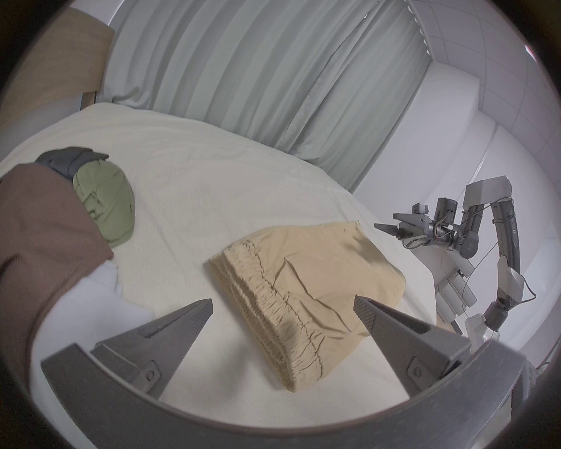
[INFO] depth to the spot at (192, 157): 35 cm
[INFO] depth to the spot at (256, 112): 93 cm
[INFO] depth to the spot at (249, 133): 103 cm
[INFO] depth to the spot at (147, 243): 14 cm
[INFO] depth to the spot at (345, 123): 124 cm
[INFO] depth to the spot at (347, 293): 20 cm
